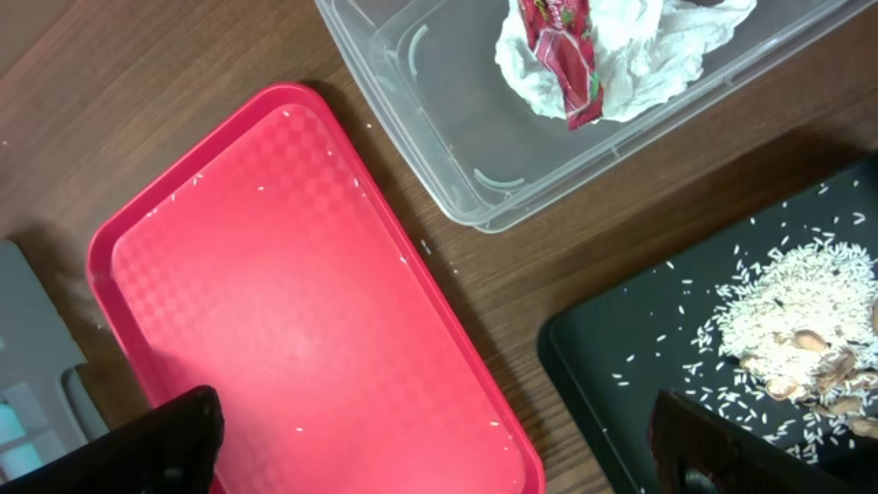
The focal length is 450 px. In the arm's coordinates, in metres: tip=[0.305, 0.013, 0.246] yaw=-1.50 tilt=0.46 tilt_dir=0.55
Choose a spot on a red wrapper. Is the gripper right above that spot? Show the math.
Red wrapper: pixel (583, 95)
Going straight down, the gripper lands at: (511, 283)
Gap right in the image ≈ 0.048 m
Gap up in the image ≈ 0.129 m
Image right, in the arm's axes = (cos(yaw), sin(yaw)) = (cos(-1.50), sin(-1.50)) = (0.071, -0.997)
Image up, in the arm's axes = (-sin(yaw), cos(yaw)) = (0.997, 0.071)
Move = gap right × image right + gap up × image up = 0.048 × (0.071, -0.997) + 0.129 × (0.997, 0.071) = (0.132, -0.039) m
New position = tip + move = (0.305, 0.013) + (0.132, -0.039) = (0.437, -0.026) m
Length of the move = √(0.132² + (-0.039)²) = 0.138 m
Lined up (within 0.02 m)? 0.138 ≥ 0.02, so no
